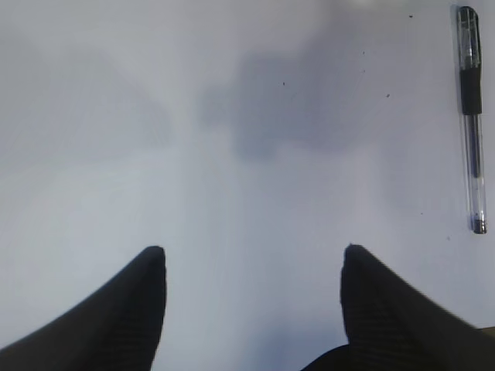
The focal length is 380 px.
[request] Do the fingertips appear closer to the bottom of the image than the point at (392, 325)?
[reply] No.
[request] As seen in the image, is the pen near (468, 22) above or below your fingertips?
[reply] In the image, the pen near (468, 22) is above the fingertips.
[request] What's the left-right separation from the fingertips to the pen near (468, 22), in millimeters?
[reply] Roughly 139 millimeters to the right for the pen near (468, 22).
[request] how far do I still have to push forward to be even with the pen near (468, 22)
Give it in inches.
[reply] About 6.5 inches, forward only.
